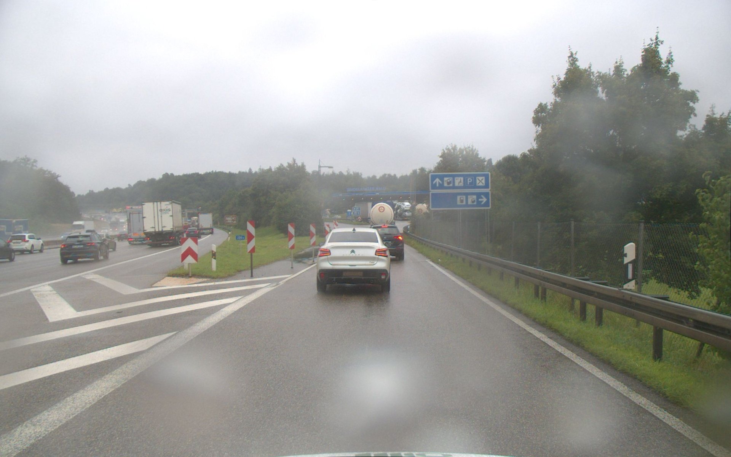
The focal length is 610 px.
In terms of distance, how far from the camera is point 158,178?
60.9ft

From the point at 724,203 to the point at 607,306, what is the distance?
5.83ft

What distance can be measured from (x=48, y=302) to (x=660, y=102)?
1865cm

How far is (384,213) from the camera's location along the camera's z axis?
178 feet

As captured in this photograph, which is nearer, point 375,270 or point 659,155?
point 375,270

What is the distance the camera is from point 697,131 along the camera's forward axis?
18287 millimetres

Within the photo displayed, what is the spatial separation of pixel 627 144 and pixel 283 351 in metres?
16.2

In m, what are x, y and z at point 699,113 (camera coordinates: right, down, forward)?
(10.48, -3.39, 19.65)

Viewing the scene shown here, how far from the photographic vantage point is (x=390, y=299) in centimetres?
1368

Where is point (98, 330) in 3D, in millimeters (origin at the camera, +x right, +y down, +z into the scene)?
(-4065, 1506, 9157)

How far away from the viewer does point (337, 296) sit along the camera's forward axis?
1372cm

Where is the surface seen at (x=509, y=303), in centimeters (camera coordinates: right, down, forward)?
(286, 156, 1275)

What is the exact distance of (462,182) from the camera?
45695mm

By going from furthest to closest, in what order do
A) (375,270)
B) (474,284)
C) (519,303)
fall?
(474,284) → (375,270) → (519,303)

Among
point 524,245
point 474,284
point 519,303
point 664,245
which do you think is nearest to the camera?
point 664,245

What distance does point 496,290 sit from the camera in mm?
14237

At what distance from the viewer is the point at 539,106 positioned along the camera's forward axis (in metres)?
21.1

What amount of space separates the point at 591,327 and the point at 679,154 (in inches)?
431

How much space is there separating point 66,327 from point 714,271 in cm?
886

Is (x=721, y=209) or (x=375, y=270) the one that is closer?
(x=721, y=209)

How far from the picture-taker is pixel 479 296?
14093 mm

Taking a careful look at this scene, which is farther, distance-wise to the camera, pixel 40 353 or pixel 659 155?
pixel 659 155

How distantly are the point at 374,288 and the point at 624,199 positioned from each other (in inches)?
386
